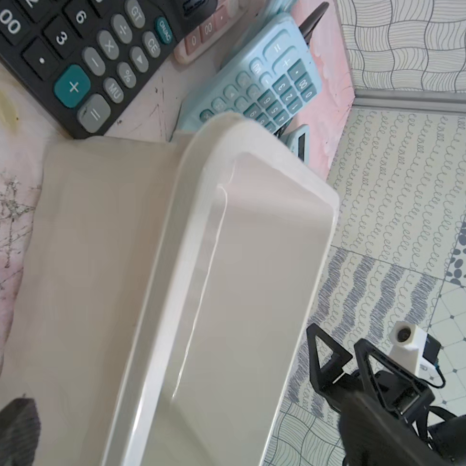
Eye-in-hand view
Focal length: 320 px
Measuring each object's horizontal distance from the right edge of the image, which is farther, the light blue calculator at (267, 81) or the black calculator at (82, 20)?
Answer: the black calculator
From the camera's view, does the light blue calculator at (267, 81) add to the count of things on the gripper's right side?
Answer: yes
